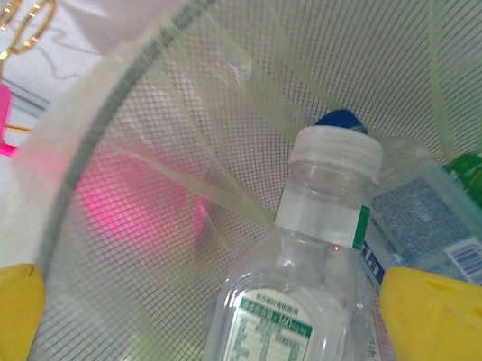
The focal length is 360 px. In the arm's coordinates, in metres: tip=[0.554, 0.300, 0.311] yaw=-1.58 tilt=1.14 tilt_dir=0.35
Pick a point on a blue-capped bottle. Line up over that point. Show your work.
Blue-capped bottle: pixel (425, 225)
Going straight down, the gripper lands at: (298, 311)
Error right in the picture ≈ 0.045 m
Error up in the picture ≈ 0.037 m
Picture right, in the arm's axes = (cos(yaw), sin(yaw)) = (cos(-1.58), sin(-1.58)) = (-0.009, -1.000)
Picture up, in the arm's axes = (-sin(yaw), cos(yaw)) = (1.000, -0.009)
Move = error right × picture right + error up × picture up = 0.045 × (-0.009, -1.000) + 0.037 × (1.000, -0.009) = (0.037, -0.045) m
Target = tip + move = (0.554, 0.300) + (0.037, -0.045) = (0.591, 0.255) m
Distance to move = √(0.037² + (-0.045)²) = 0.058 m
Lined up before moving (within 0.02 m)? 0.058 ≥ 0.02, so no
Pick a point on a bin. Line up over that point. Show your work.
Bin: pixel (220, 110)
Going straight down, the gripper lands at: (298, 311)
Error right in the picture ≈ -0.034 m
Error up in the picture ≈ 0.111 m
Picture right, in the arm's axes = (cos(yaw), sin(yaw)) = (cos(-1.58), sin(-1.58)) = (-0.009, -1.000)
Picture up, in the arm's axes = (-sin(yaw), cos(yaw)) = (1.000, -0.009)
Move = error right × picture right + error up × picture up = -0.034 × (-0.009, -1.000) + 0.111 × (1.000, -0.009) = (0.111, 0.033) m
Target = tip + move = (0.554, 0.300) + (0.111, 0.033) = (0.665, 0.333) m
Distance to move = √(0.111² + 0.033²) = 0.116 m
Lined up before moving (within 0.02 m)? 0.116 ≥ 0.02, so no
